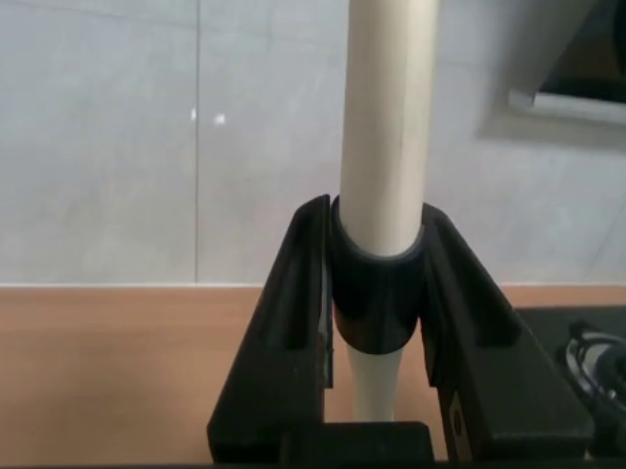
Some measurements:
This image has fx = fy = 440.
I need to know: is the spot at x=122, y=12 nearer the camera than the spot at x=287, y=104 is? Yes or no?
Answer:
yes
How far into the scene is the spot at x=116, y=139, counting from the camera?
Answer:
approximately 0.63m
What is the depth value of the spot at x=448, y=108?
Answer:
approximately 0.68m
Camera distance of the spot at x=35, y=70?
Answer:
approximately 0.56m
How much distance separates the camera from the spot at x=7, y=103?
Answer:
approximately 0.58m
Using depth, how far is the spot at x=116, y=139 from the spot at x=35, y=70?
Answer:
approximately 0.12m
What's the depth to the spot at x=218, y=89?
Answer:
approximately 0.61m
Estimate how far the spot at x=448, y=108 lies from the spot at x=287, y=104 in the physical scene.
Answer:
approximately 0.26m
